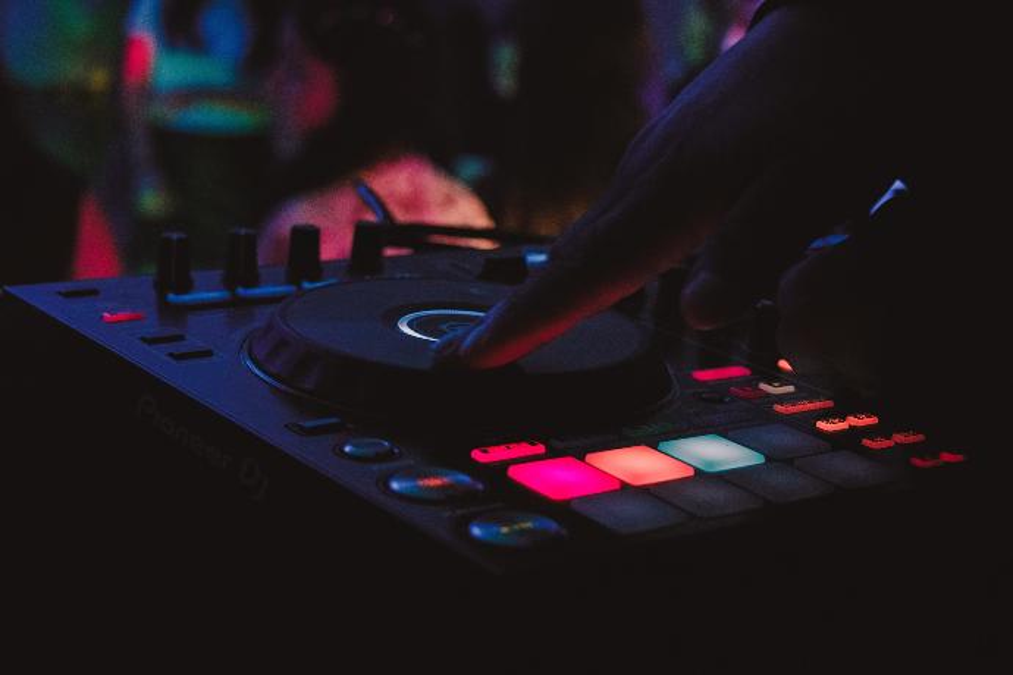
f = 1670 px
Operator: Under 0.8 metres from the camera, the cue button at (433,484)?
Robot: Yes
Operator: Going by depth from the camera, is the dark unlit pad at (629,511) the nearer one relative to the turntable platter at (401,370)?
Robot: Yes
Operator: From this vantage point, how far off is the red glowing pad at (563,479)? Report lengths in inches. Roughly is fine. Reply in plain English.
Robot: The depth of the red glowing pad at (563,479) is 20 inches.
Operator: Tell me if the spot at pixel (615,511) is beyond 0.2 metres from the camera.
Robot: Yes
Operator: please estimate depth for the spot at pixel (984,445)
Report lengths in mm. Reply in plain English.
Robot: The camera is separated from the spot at pixel (984,445) by 574 millimetres.
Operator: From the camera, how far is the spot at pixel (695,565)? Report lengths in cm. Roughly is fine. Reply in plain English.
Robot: The spot at pixel (695,565) lies at roughly 48 centimetres from the camera.
